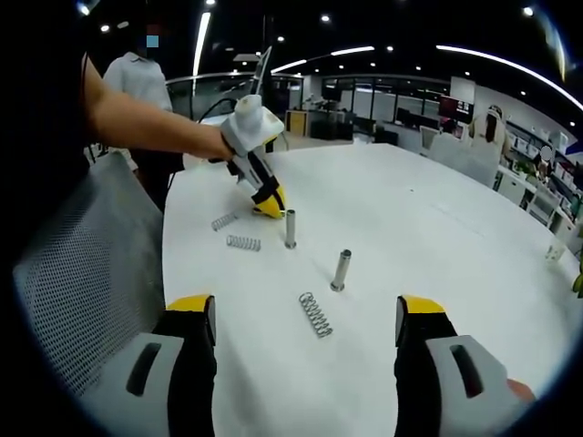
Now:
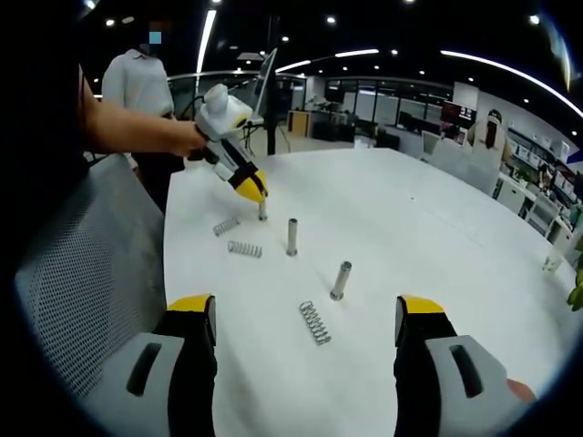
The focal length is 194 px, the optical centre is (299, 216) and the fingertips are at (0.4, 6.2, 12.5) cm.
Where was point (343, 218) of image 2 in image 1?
[343, 210]
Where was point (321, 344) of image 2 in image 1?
[323, 336]
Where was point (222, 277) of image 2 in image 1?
[222, 272]
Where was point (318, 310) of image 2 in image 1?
[318, 302]
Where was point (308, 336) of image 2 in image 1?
[308, 328]
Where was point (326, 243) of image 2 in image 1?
[325, 235]
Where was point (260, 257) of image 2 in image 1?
[258, 250]
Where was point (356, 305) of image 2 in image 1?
[357, 295]
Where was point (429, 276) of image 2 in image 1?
[429, 267]
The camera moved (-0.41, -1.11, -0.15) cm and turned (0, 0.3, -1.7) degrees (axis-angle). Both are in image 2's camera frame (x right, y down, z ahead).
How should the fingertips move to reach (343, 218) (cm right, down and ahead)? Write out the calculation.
Match in image 1: (343, 210)
Lens distortion: small
With the camera's turn undone = (343, 210) rotated by (0, -0.3, 1.7) degrees = (342, 211)
Parallax in y = 211 - 218 = -7 px, too small to triangulate
Depth by eye ≈ 37.3 cm
Right of the camera ≈ 8.6 cm
Down from the camera ≈ 0.3 cm
Offset = (right, down, depth) - fingertips = (8.6, 0.3, 37.3) - (0.4, 6.2, 12.5) = (8.2, -5.9, 24.8) cm
Would closing now pinch that exact spot? no
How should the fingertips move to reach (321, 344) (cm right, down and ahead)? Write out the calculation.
Match in image 1: (323, 336)
Lens distortion: too large to triangulate
Depth by eye ≈ 16.6 cm
Right of the camera ≈ 2.3 cm
Down from the camera ≈ 13.1 cm
Offset = (right, down, depth) - fingertips = (2.3, 13.1, 16.6) - (0.4, 6.2, 12.5) = (1.9, 6.9, 4.1) cm
Would closing now pinch that exact spot? no
